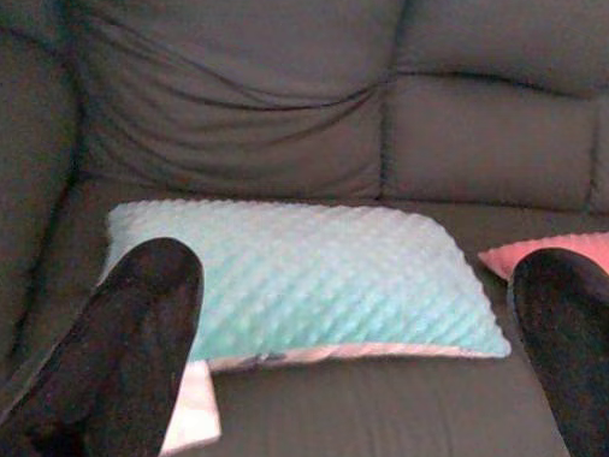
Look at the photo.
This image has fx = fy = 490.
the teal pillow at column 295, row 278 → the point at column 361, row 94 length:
47.9 centimeters
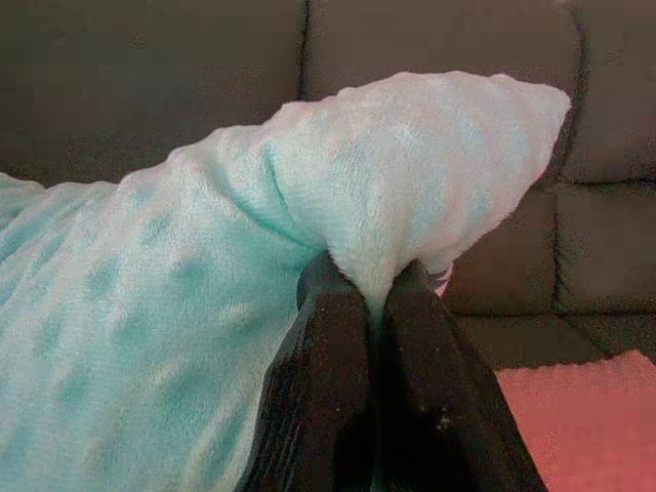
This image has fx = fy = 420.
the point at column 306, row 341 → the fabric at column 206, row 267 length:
4.5 centimeters
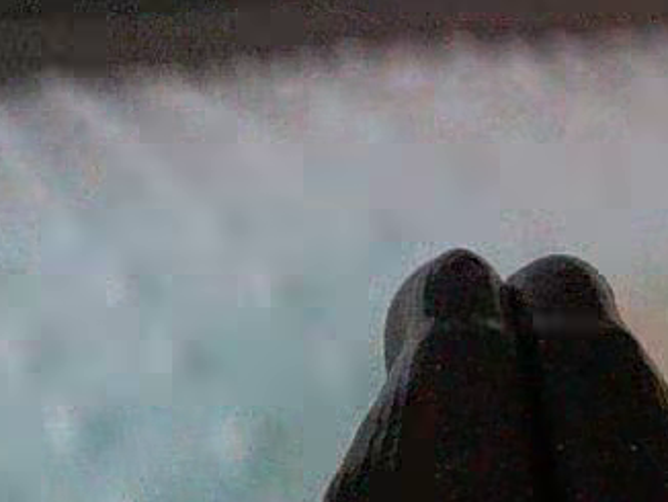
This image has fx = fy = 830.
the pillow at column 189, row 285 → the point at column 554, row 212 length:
6.5 centimeters
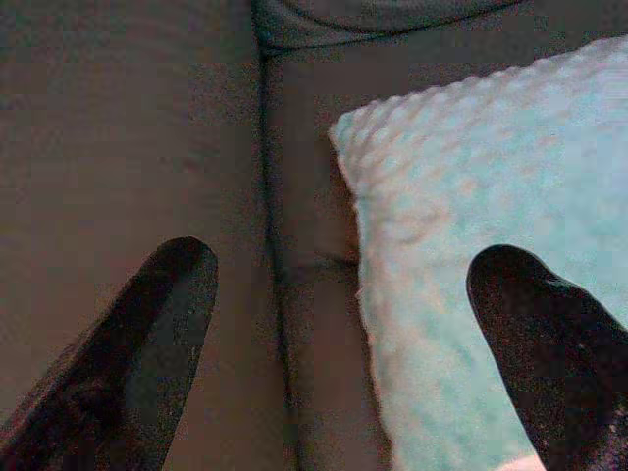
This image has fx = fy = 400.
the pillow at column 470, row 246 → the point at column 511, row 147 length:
6.2 centimeters
